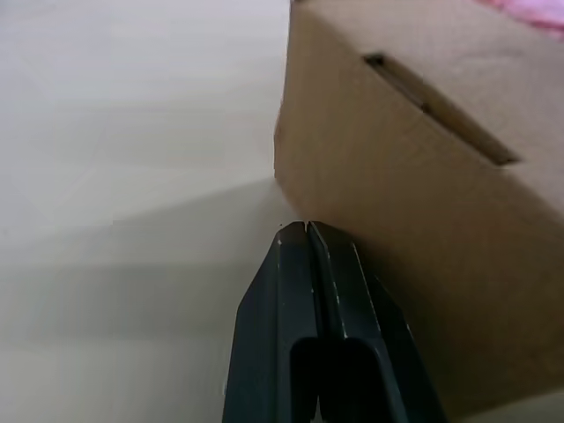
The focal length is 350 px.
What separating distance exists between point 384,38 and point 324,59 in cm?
1.3

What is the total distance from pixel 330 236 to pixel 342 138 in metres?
0.022

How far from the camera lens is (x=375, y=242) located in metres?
0.075

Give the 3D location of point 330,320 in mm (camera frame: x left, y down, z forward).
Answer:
(-8, 19, 59)

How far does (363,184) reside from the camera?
0.243 feet

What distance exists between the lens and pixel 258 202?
0.115m

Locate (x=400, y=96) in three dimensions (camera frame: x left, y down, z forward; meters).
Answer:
(-0.021, -0.020, 0.061)

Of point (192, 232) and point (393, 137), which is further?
point (192, 232)

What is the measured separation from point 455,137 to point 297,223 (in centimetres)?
4.7

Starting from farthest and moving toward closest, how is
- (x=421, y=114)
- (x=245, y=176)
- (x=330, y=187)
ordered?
(x=245, y=176)
(x=330, y=187)
(x=421, y=114)

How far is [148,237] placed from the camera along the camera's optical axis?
0.100m

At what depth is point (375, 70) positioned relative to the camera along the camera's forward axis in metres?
0.064

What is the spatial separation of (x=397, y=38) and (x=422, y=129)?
0.022m

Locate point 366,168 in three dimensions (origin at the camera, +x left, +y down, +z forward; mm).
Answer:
(-18, -9, 72)

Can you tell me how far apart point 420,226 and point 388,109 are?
2.2cm

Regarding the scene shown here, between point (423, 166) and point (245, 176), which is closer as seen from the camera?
point (423, 166)

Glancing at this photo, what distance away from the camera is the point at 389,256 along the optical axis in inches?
2.86

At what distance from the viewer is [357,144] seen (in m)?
0.072

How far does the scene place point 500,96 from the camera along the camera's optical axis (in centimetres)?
6.0

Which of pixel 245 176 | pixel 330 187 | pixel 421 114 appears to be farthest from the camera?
pixel 245 176

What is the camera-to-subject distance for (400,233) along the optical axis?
0.068 metres

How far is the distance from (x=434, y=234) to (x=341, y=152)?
2.8cm
